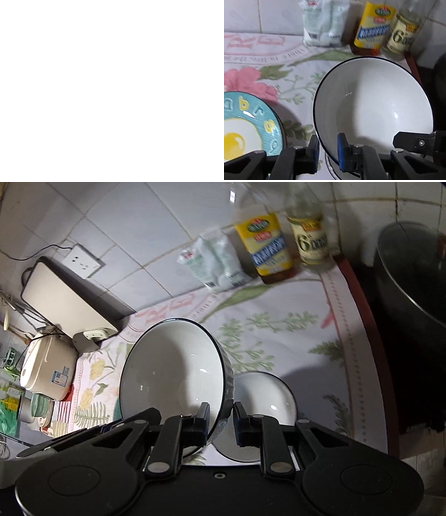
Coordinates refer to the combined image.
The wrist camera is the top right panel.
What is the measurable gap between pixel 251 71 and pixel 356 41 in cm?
26.9

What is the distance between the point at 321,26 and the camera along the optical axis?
1.383 ft

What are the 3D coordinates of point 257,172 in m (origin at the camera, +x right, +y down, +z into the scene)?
(-0.037, 0.039, 0.074)

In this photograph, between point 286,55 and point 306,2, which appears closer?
point 306,2

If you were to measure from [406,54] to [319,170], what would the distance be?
424 millimetres

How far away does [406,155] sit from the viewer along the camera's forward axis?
0.302 ft

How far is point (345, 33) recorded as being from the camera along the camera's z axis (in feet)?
1.56

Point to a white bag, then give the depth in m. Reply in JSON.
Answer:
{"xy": [324, 19], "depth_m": 0.415}

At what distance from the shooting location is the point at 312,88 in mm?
401

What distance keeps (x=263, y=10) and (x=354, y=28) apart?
9.75 inches

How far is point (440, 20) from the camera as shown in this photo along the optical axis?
44.7 cm

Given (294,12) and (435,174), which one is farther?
(294,12)

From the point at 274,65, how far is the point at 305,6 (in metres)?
0.16

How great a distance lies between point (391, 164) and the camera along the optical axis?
0.300 feet

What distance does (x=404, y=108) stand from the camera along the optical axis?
0.20m

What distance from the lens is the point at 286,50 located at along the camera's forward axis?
1.485ft

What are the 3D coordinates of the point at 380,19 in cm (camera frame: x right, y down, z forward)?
(10.7, -16.3, 39.1)

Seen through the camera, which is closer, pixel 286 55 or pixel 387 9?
pixel 387 9
